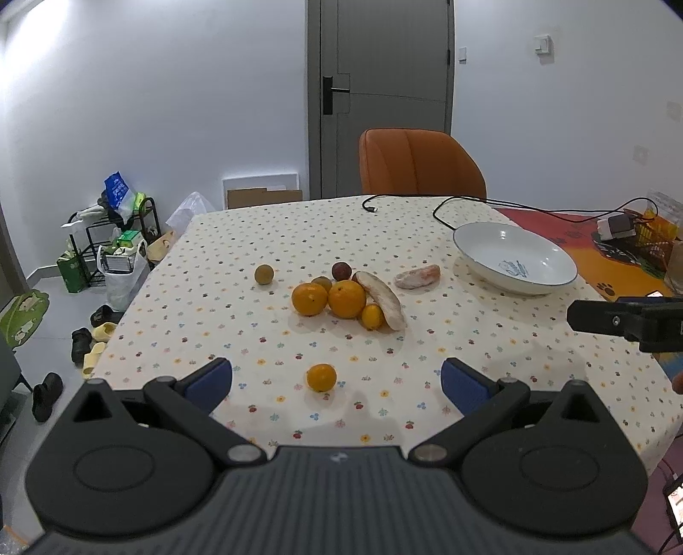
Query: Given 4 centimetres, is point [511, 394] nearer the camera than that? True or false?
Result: False
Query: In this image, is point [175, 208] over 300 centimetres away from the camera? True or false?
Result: False
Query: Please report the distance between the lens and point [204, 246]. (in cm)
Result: 51.4 centimetres
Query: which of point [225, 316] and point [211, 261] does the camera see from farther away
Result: Point [211, 261]
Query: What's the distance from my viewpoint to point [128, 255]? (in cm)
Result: 145.1 centimetres
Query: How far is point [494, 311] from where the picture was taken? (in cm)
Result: 36.3 centimetres
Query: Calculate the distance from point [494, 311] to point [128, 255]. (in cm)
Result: 173.2 centimetres
